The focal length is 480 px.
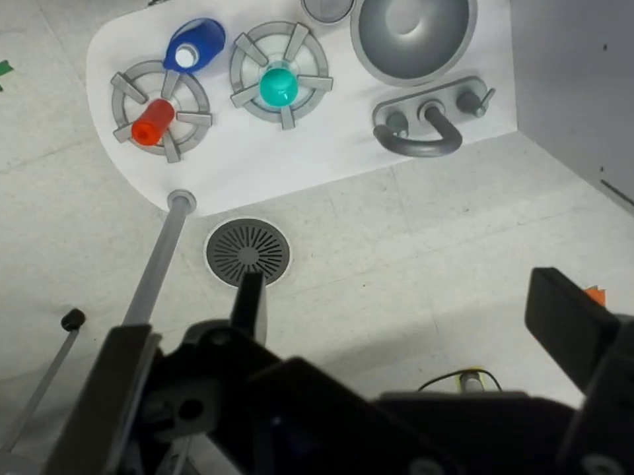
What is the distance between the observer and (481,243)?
1.323 m

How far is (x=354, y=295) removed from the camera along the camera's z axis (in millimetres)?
1385

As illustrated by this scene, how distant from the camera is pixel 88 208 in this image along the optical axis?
119.4cm

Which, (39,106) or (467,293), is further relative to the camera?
(467,293)

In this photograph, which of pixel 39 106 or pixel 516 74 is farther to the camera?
pixel 39 106

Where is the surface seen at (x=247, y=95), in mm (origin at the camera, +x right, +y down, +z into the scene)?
(-92, -187, 639)

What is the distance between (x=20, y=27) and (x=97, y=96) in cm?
52.2

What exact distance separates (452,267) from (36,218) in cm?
109.5

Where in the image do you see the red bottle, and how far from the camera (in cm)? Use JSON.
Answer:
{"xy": [153, 124], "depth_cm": 57.1}

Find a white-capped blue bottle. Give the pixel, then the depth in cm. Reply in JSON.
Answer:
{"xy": [203, 41], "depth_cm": 53.9}

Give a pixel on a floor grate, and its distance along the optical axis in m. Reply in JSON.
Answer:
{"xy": [247, 251], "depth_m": 1.289}

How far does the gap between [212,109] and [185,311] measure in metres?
0.863

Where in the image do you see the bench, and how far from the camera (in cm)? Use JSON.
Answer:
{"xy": [306, 155], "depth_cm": 70.4}

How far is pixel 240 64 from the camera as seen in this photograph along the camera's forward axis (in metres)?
0.633

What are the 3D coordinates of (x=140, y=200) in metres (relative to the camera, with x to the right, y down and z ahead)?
(-0.434, -0.090, 1.190)

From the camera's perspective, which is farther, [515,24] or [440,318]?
[440,318]

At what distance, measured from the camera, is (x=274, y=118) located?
2.191ft

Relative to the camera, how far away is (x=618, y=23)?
0.434 metres

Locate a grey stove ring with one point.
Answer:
(193, 119)

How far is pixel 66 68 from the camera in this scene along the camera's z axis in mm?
1034

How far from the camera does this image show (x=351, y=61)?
644 millimetres

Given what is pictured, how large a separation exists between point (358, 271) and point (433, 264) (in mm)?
208

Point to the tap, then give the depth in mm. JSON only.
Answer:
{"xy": [418, 150], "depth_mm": 543}
